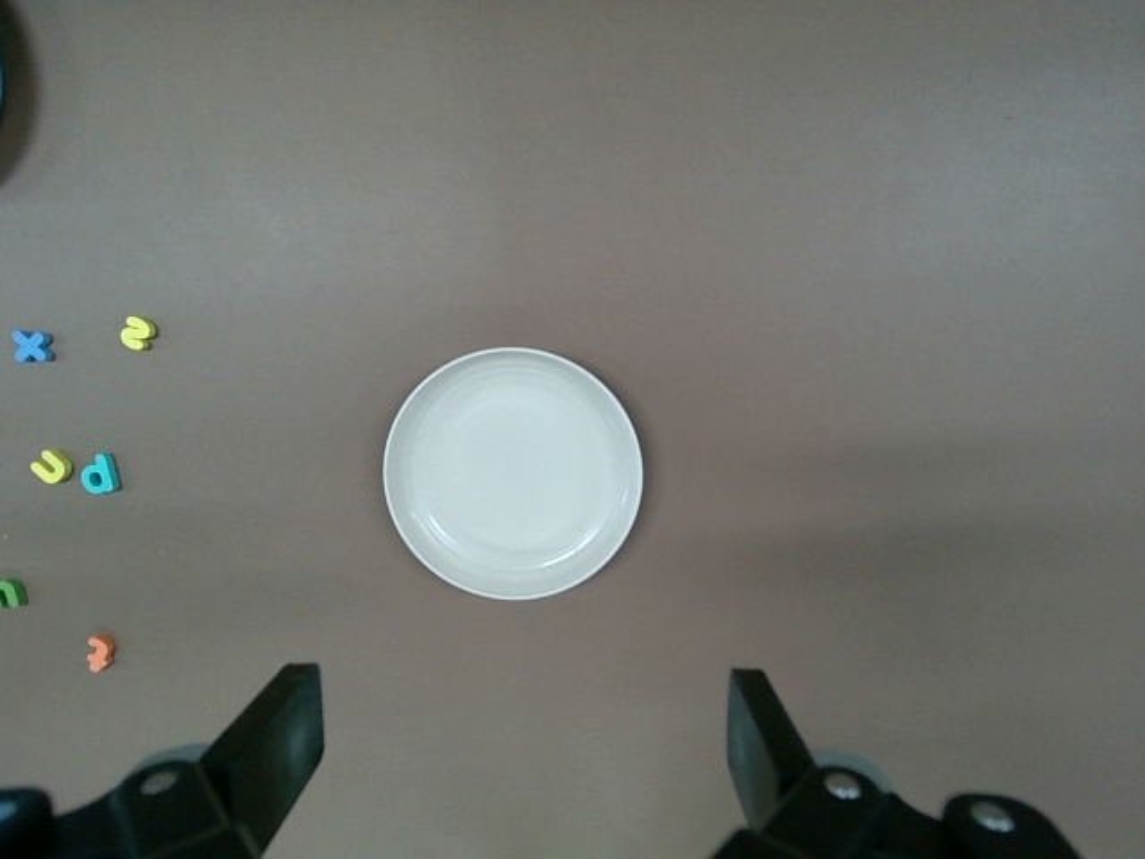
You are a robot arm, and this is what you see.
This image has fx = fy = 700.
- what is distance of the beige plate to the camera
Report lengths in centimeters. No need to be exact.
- Roughly 55 centimetres from the viewpoint.
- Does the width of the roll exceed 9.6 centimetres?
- I can't see the roll here.
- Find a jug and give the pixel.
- I can't tell, because I don't see any jug.
